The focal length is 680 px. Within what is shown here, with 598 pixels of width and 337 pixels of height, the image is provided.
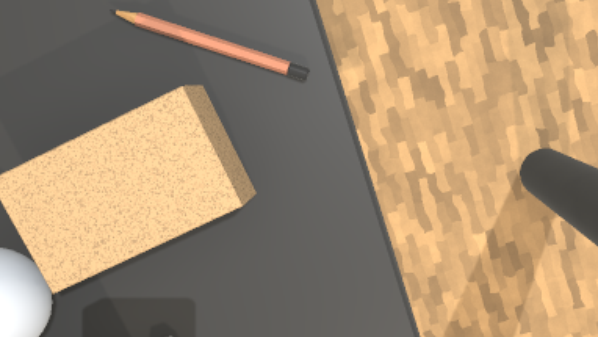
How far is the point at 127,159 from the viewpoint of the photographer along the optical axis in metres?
0.38

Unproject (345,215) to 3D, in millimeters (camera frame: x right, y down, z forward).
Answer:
(29, 29, 412)

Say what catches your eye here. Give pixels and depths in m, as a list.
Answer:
- pencil [215,44]: 0.401 m
- box [124,187]: 0.383 m

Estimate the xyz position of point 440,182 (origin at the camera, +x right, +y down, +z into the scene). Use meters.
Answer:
(0.263, 0.026, 1.233)

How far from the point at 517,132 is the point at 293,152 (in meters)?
0.89

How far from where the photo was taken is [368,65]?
1.22m

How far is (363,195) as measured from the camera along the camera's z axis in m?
0.41

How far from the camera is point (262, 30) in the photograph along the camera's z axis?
0.40m

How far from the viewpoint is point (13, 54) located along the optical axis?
1.394 feet

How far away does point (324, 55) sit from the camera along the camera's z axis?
1.316 ft

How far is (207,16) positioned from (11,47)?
0.12 m

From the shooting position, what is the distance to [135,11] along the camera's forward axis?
41.2 cm

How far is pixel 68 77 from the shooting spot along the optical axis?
16.64 inches
